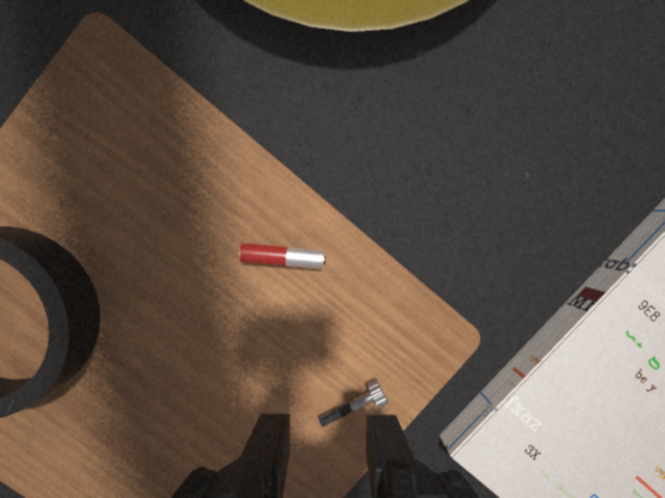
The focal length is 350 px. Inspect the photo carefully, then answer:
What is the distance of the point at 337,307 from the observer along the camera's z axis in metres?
0.20

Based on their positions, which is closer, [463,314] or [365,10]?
[365,10]

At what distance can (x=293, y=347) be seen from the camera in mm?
197

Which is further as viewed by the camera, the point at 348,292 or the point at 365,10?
the point at 348,292

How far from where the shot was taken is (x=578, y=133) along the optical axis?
190mm

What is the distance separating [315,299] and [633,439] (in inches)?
7.53

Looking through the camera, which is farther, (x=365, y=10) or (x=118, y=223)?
(x=118, y=223)

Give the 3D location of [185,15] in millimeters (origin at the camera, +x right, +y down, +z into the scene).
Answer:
(-75, -119, 176)

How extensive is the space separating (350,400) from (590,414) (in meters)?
0.13

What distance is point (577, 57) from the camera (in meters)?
0.18

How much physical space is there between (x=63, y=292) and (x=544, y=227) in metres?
0.25

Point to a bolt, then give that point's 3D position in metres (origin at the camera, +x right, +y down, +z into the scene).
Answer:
(356, 404), at (0.013, 0.086, 0.192)

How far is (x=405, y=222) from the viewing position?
192mm

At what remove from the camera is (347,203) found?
0.622 feet

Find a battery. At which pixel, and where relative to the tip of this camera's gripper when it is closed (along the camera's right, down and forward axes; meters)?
(282, 255), offset (-0.025, -0.068, 0.046)

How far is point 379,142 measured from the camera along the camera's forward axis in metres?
0.19

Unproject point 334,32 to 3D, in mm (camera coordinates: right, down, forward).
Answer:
(1, -112, 180)

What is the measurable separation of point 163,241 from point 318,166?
93mm

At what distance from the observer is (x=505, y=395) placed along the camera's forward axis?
188 millimetres
